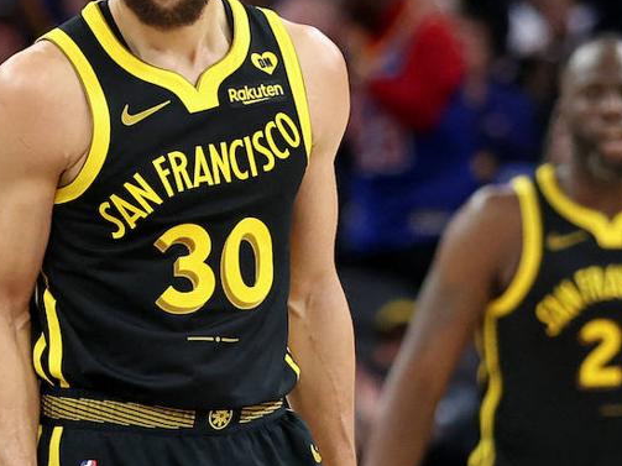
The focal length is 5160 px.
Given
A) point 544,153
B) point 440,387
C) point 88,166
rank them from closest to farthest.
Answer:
point 88,166
point 440,387
point 544,153

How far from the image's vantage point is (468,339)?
1498 centimetres

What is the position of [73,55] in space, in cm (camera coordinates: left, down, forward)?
(48, -36, 1050)

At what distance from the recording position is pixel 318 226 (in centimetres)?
1101

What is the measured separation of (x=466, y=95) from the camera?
1017 inches

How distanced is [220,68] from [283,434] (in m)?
0.78

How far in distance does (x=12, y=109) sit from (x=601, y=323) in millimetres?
4794

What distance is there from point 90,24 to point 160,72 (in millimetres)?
217

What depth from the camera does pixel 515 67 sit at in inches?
1053

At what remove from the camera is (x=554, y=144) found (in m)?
15.7

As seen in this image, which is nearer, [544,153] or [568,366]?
[568,366]

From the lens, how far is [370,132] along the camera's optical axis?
83.9ft

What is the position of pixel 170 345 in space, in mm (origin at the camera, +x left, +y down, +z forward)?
(284, 227, 10408)

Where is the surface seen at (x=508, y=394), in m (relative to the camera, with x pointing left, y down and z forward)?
(-0.57, 0.47, 15.00)

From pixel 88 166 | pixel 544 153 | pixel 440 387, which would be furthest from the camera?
pixel 544 153

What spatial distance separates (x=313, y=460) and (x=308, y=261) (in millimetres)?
486

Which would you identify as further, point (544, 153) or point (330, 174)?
point (544, 153)

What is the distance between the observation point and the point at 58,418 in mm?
10612

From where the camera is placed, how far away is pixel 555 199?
15050 millimetres

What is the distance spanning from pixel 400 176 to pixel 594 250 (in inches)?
422

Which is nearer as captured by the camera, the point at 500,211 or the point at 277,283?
the point at 277,283

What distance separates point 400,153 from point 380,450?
35.1 feet

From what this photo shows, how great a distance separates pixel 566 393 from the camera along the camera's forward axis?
14.9m
